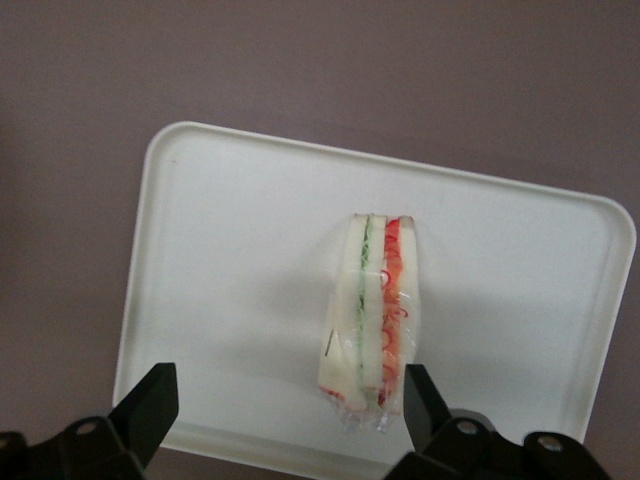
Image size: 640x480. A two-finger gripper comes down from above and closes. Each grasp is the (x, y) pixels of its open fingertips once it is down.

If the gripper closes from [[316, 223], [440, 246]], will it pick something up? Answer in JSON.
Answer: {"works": false, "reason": "slips"}

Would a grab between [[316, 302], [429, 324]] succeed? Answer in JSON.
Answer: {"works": true}

